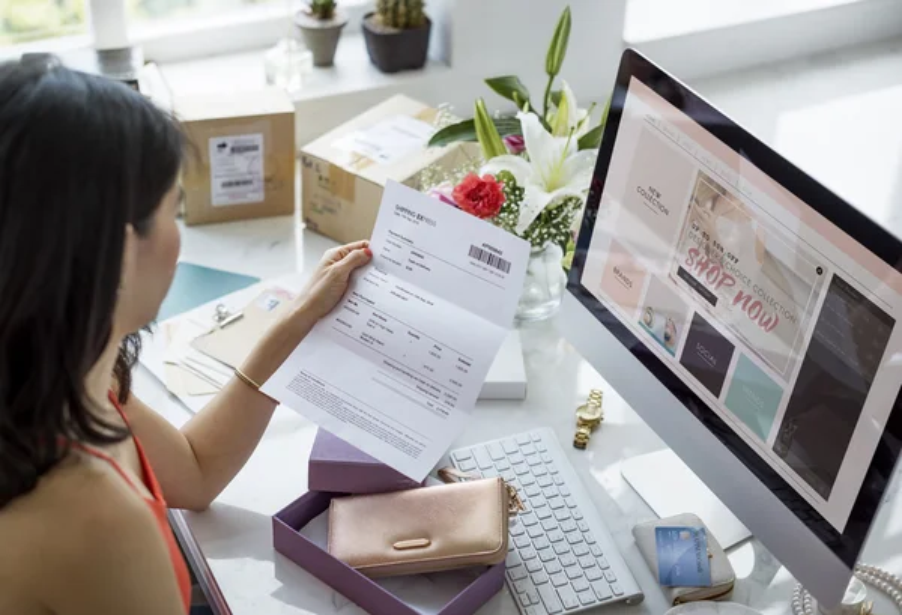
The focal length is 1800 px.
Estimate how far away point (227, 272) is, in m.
2.408
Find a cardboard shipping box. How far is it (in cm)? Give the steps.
Pixel: (369, 166)
Edges: (304, 214), (436, 113)
Size in the image = sqrt((436 - 304)**2 + (214 - 113)**2) = 166 px
Physical size ~ 22.8 cm
Depth = focal length * physical size / size in the image = 1800 * 22.8 / 166 = 247.2 cm
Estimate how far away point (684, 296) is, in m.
1.915
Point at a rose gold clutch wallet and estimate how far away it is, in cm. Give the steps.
Pixel: (423, 528)
Edges: (329, 539), (507, 518)
Size in the image = sqrt((507 - 329)**2 + (539 - 518)**2) = 179 px
Physical size ~ 19.0 cm
Depth = focal length * physical size / size in the image = 1800 * 19.0 / 179 = 191.1 cm
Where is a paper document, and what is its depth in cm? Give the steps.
Pixel: (411, 333)
Edges: (348, 441), (477, 218)
Size in the image = sqrt((477 - 348)**2 + (441 - 218)**2) = 258 px
Physical size ~ 28.0 cm
Depth = focal length * physical size / size in the image = 1800 * 28.0 / 258 = 195.3 cm
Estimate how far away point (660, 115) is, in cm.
190.3
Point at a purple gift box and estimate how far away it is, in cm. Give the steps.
Pixel: (349, 469)
Edges: (310, 457), (420, 486)
Size in the image = sqrt((420 - 310)**2 + (486 - 457)**2) = 114 px
Physical size ~ 12.4 cm
Depth = focal length * physical size / size in the image = 1800 * 12.4 / 114 = 195.8 cm
